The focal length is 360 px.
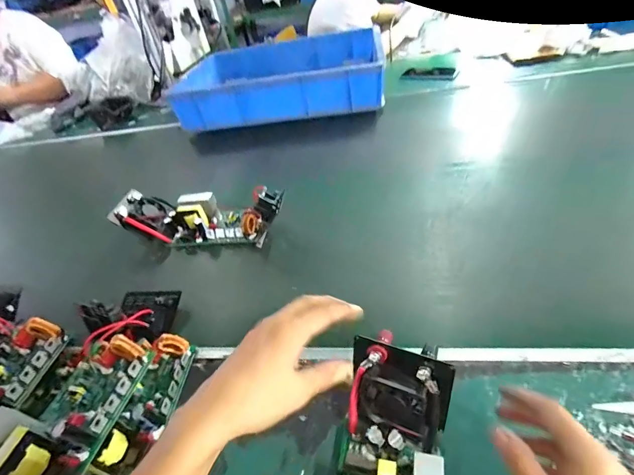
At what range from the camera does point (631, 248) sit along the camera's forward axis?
1423 millimetres

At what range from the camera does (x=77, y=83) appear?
1.363 meters

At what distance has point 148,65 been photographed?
1.301 meters

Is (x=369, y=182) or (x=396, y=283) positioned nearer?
(x=369, y=182)

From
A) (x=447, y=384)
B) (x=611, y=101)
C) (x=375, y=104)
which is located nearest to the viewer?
(x=447, y=384)

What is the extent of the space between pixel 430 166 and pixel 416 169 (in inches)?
3.36

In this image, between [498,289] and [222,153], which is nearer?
[222,153]

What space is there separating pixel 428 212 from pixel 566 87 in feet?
2.515

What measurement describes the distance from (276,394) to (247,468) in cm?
16.8

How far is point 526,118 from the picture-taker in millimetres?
1689

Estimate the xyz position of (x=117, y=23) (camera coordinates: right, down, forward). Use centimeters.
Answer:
(-68.2, -73.0, 121.7)

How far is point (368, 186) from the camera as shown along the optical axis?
5.348 ft

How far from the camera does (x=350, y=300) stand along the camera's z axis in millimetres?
1745

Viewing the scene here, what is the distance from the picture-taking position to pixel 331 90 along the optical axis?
0.908m

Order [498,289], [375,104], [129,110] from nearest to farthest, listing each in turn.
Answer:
1. [375,104]
2. [129,110]
3. [498,289]

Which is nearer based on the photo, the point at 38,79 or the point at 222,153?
the point at 222,153

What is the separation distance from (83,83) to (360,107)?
110.3 centimetres

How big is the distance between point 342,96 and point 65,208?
1.191 m

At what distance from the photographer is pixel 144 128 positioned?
1.269 metres

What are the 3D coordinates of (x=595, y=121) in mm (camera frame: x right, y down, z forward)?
(1159, -483, 1486)

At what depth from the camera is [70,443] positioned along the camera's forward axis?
0.345 m

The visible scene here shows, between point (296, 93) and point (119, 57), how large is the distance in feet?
2.545

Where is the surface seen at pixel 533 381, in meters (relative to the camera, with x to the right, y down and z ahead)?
(0.228, 0.152, 0.376)
